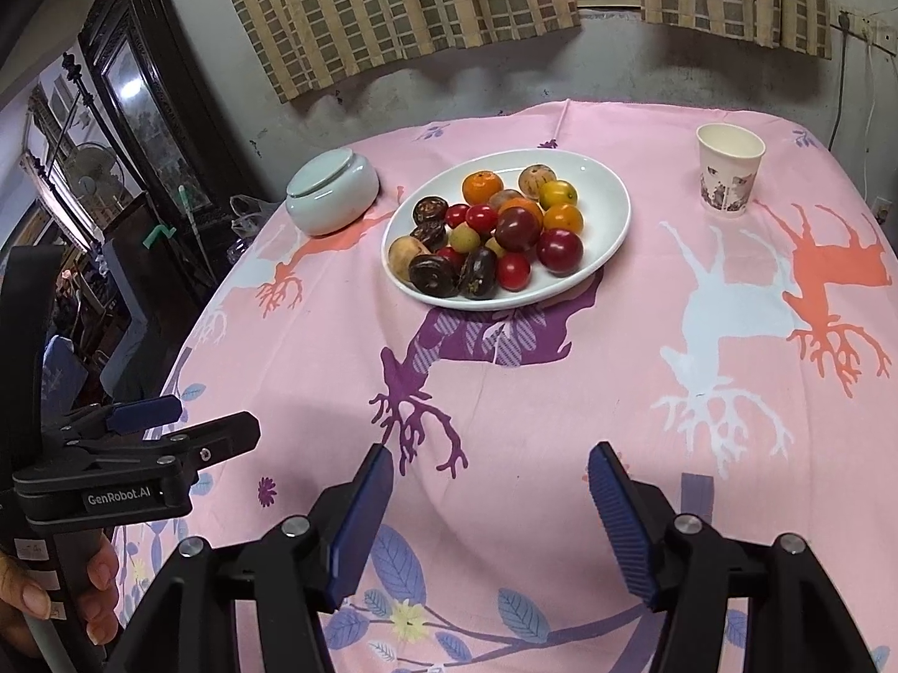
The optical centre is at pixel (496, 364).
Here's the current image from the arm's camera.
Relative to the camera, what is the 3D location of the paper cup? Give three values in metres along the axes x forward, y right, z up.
(0.308, 0.230, 0.158)
